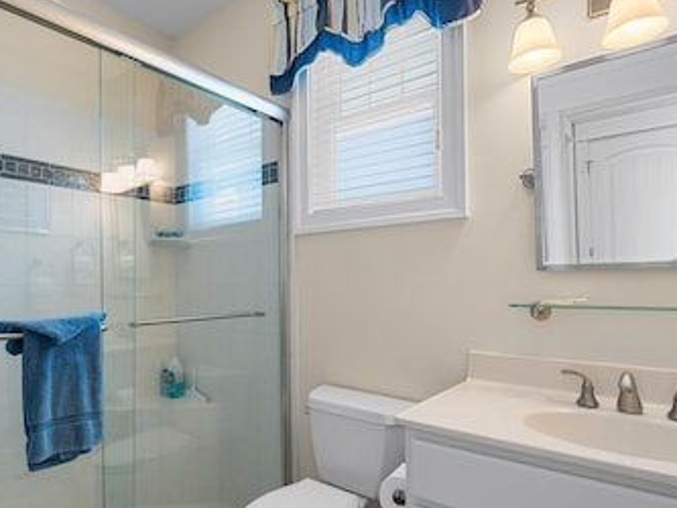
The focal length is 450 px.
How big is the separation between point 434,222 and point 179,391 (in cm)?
128

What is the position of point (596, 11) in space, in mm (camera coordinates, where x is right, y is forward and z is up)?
(715, 1351, 672)

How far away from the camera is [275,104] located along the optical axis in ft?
6.51

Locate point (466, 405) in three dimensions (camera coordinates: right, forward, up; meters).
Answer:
(0.34, 1.20, -0.42)

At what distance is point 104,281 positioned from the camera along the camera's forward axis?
1.63 meters

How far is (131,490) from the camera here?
1580 mm

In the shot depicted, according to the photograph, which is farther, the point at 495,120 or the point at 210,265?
the point at 210,265

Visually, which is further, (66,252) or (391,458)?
(66,252)

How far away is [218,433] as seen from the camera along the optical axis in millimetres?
1932

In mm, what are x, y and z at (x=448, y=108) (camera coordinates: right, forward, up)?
(363, 1580, 484)

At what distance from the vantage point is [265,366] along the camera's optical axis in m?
1.98

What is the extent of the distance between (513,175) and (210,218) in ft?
3.97

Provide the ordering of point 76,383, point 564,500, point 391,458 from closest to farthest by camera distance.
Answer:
point 564,500
point 76,383
point 391,458

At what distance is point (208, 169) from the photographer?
6.32 ft

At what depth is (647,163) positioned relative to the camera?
1.27 metres

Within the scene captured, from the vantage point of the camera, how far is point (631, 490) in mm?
832

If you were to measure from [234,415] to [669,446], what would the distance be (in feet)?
5.09

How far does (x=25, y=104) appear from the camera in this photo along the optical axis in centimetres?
174

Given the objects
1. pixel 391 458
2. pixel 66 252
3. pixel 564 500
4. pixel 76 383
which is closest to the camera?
pixel 564 500

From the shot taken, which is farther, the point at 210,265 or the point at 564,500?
the point at 210,265

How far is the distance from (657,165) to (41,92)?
2146mm

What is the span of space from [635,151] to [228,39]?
182cm

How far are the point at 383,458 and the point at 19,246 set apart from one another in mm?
1541
